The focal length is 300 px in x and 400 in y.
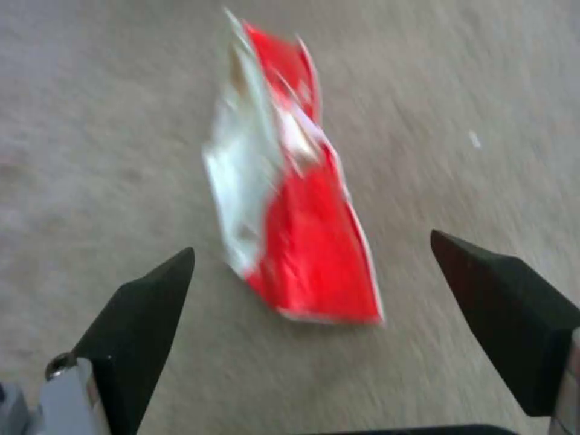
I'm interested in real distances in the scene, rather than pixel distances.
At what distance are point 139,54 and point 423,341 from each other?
0.24 metres

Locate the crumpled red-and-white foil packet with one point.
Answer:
(290, 199)

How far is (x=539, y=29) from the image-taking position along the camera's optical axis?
290 millimetres

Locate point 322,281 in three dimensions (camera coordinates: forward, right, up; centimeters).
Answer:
(15.1, 1.7, -2.6)

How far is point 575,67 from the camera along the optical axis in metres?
0.28

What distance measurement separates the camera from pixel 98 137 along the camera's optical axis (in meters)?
0.18

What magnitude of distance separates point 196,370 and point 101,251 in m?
0.07

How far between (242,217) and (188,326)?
5.2 cm

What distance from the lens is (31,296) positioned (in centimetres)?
15.1

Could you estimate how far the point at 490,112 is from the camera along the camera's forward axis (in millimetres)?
243

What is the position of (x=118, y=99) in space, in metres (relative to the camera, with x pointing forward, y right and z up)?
(0.196, -0.114, 0.057)

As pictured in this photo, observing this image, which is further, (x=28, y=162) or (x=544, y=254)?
(x=544, y=254)

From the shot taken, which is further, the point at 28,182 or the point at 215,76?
the point at 215,76

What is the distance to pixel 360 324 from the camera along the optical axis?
0.561ft

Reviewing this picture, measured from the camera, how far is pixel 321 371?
0.524 ft

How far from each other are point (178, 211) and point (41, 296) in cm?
7.5

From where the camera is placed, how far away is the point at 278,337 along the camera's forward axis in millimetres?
162
